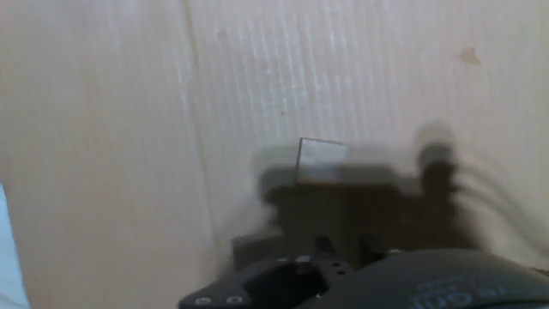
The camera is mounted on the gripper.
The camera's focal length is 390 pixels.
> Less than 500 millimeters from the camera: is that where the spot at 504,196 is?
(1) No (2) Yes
(2) Yes
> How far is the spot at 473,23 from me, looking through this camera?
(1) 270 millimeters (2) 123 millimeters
(1) 270 millimeters
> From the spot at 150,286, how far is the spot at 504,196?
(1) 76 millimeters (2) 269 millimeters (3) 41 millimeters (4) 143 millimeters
(2) 269 millimeters
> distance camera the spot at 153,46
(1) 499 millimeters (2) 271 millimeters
(2) 271 millimeters
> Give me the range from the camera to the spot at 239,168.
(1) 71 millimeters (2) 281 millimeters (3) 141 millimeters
(2) 281 millimeters
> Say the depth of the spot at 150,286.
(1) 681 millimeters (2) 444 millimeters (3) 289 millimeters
(3) 289 millimeters
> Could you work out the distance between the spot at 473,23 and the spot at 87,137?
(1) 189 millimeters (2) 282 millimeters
(2) 282 millimeters
